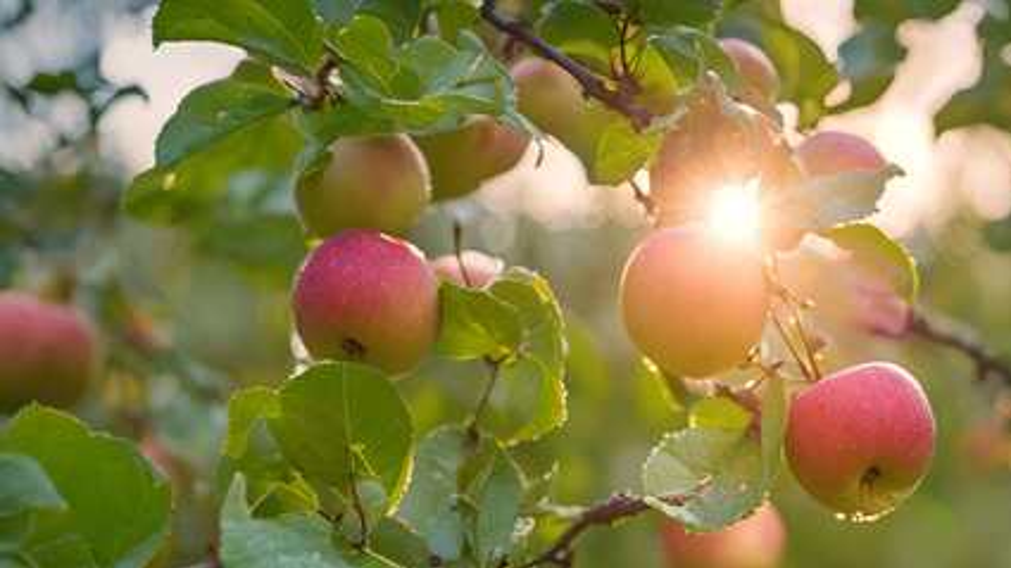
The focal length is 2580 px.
> Give me the range from the camera to the thin twig at 576,528. No need to be exact.
Its depth is about 108 centimetres.
> Distance of the ripe fruit on branch at 862,438 from the lens? No need to be exact.
I'd estimate 99 centimetres.
> how about the green leaf at 298,562, is it farther than 50 centimetres from the camera
Reply YES or NO.
YES.
